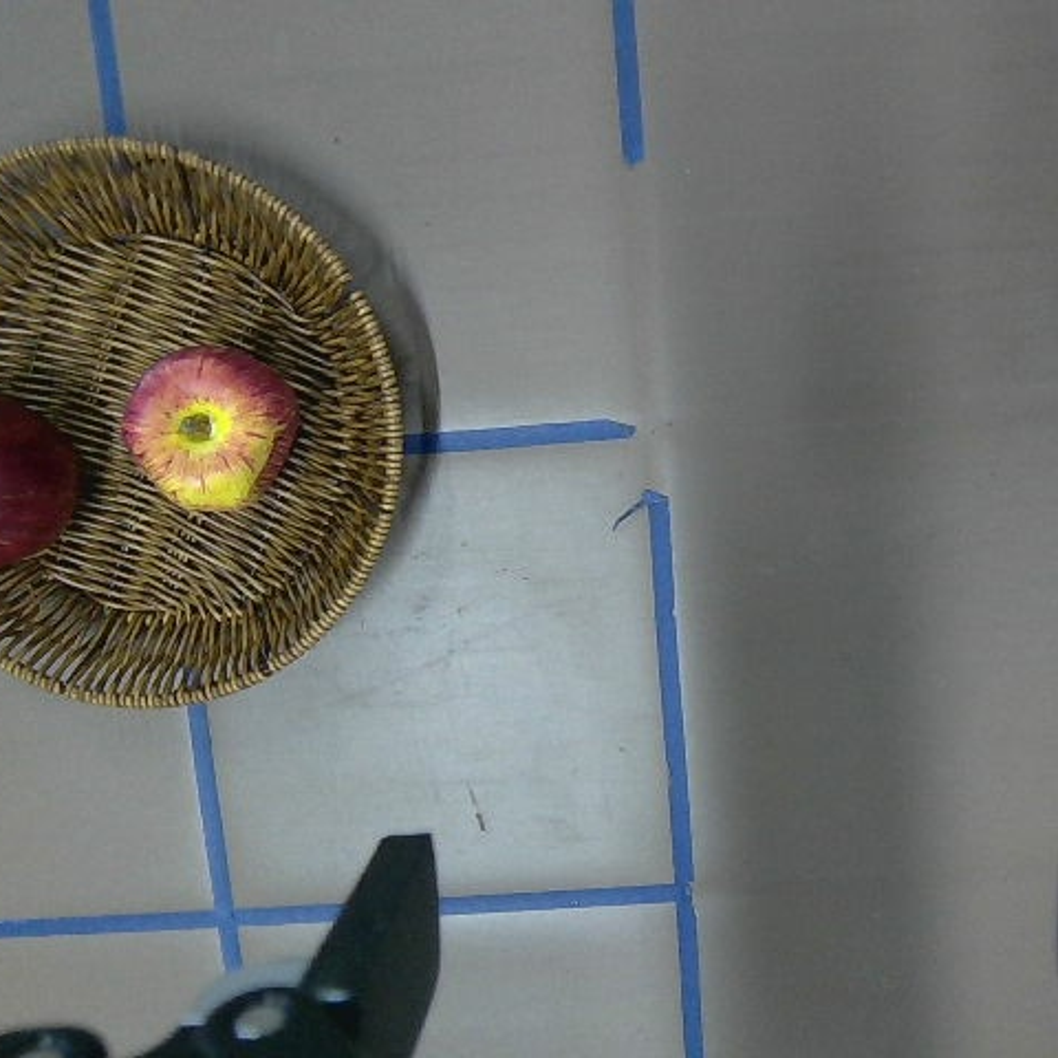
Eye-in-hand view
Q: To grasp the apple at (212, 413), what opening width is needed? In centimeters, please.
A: From the image, the width of the apple at (212, 413) is estimated at 6.7 centimeters.
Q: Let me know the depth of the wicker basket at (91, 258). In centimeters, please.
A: Along the camera's viewing axis, the wicker basket at (91, 258) is 47.7 centimeters out.
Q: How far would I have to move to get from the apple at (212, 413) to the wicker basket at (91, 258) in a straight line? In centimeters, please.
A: A string stretched from the apple at (212, 413) to the wicker basket at (91, 258) would measure 12.0 centimeters.
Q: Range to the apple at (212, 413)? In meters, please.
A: The apple at (212, 413) is at a depth of 0.429 meters.
